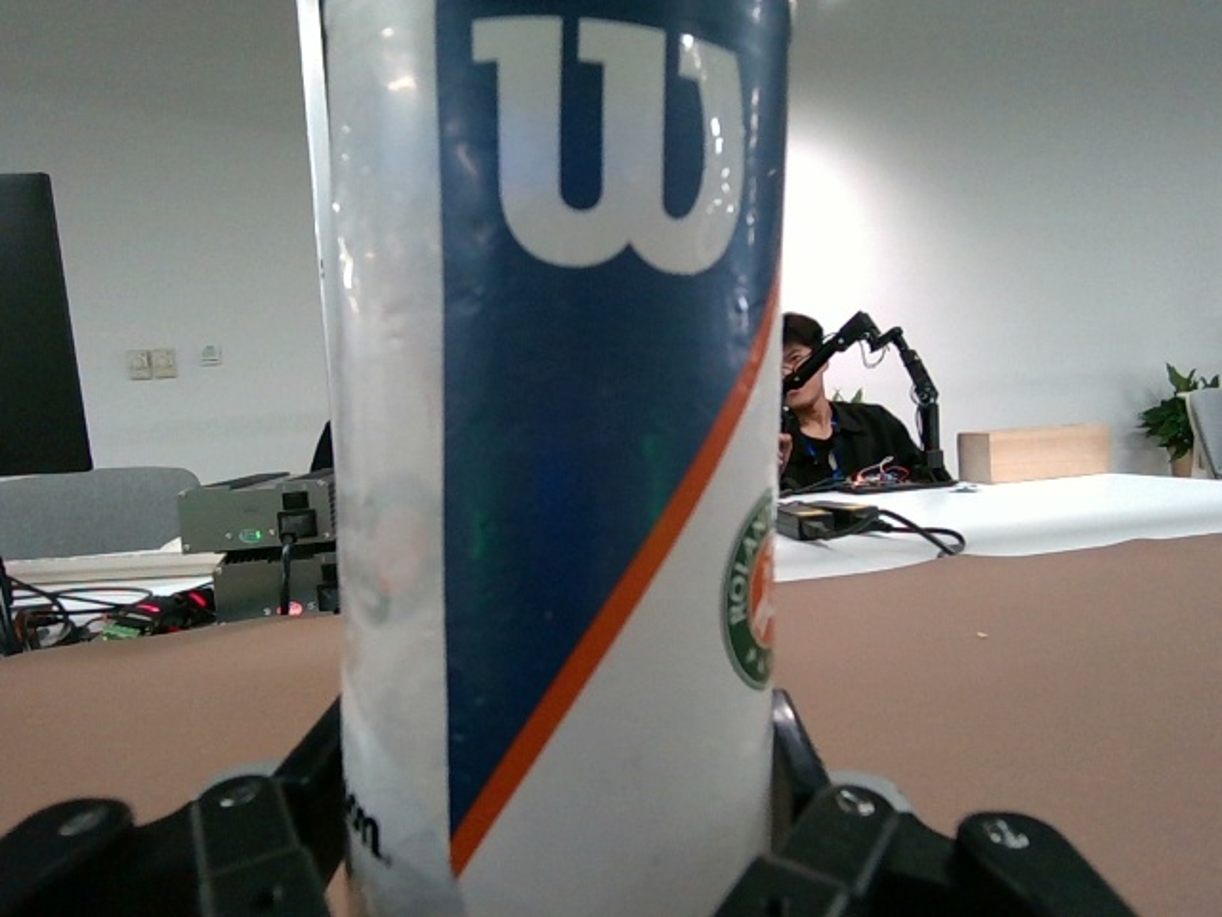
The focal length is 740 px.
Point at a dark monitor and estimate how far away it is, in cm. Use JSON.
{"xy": [44, 434], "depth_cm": 80.0}
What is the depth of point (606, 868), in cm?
9.9
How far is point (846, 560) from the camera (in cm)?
72.4
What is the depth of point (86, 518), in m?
1.613
